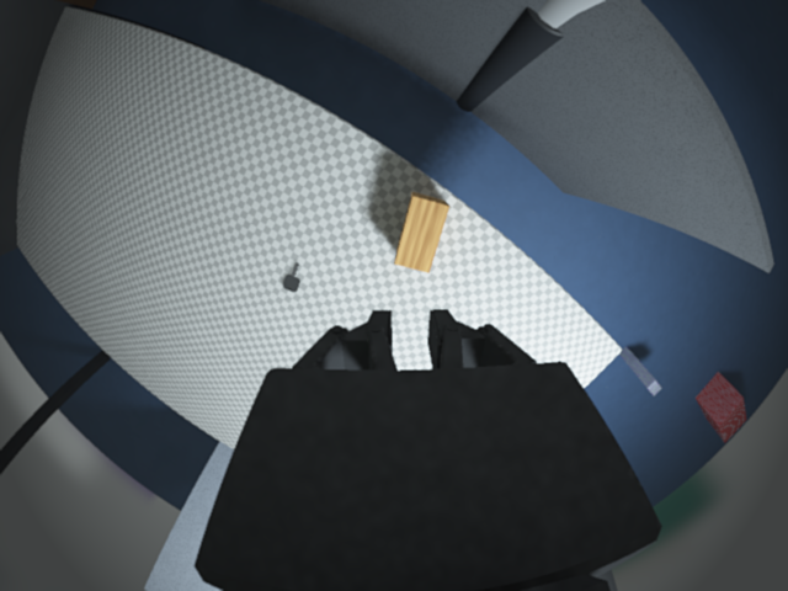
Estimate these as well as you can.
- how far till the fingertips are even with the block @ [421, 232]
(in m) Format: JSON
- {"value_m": 0.229}
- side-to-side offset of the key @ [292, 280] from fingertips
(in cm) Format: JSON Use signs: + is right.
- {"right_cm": -15.3}
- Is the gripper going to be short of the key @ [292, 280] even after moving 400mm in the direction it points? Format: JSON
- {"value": false}
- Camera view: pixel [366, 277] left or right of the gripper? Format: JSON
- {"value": "left"}
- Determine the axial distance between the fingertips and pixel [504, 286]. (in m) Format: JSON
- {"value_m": 0.266}
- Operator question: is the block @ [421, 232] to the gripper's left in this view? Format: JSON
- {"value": false}
